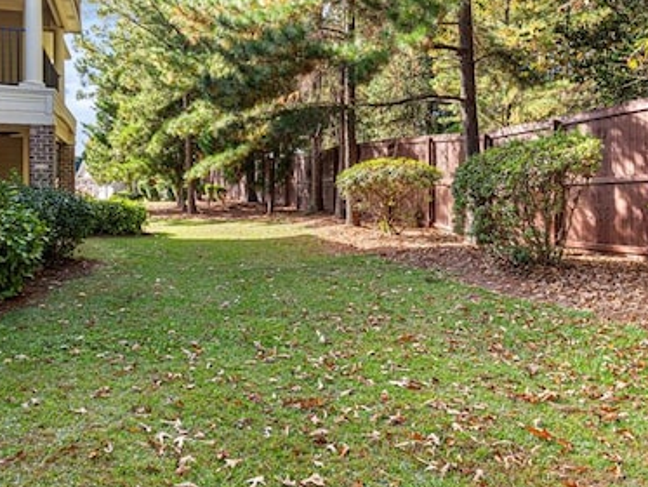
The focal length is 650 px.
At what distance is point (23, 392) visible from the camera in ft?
14.2

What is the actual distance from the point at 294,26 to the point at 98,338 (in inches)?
286

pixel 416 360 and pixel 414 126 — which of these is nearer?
pixel 416 360

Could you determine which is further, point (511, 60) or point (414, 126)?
point (414, 126)

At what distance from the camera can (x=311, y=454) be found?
11.5ft

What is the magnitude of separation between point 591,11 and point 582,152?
9200 mm

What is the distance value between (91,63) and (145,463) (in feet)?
97.6

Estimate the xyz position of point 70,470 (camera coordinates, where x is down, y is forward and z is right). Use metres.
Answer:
(1.14, 3.24, -1.28)

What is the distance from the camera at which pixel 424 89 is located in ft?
78.5

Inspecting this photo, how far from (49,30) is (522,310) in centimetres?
1483

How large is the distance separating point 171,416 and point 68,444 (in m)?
0.63

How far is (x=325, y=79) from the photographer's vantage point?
50.7ft

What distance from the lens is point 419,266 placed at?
906 centimetres

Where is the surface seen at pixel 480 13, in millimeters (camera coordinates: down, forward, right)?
(-4803, 13868, 3257)

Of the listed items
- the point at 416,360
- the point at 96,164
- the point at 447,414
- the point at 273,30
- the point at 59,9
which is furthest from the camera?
the point at 96,164

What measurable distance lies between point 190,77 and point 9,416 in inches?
580

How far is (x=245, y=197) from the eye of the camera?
30.1 meters

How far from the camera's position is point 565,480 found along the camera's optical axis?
3.25 m

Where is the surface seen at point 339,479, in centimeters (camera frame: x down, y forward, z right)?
(117, 323, 8)

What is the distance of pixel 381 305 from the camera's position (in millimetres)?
6959

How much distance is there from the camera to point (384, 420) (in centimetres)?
396

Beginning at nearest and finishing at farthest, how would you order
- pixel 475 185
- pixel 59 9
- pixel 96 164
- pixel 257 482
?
pixel 257 482
pixel 475 185
pixel 59 9
pixel 96 164
